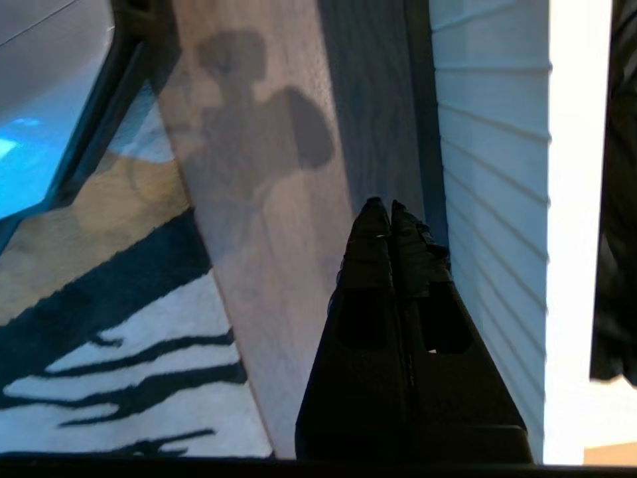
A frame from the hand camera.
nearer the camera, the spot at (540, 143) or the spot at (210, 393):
spot at (540, 143)
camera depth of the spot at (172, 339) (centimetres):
64.0
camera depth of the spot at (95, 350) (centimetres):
64.6
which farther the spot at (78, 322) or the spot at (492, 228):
spot at (78, 322)
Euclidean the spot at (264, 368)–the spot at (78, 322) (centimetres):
27.2
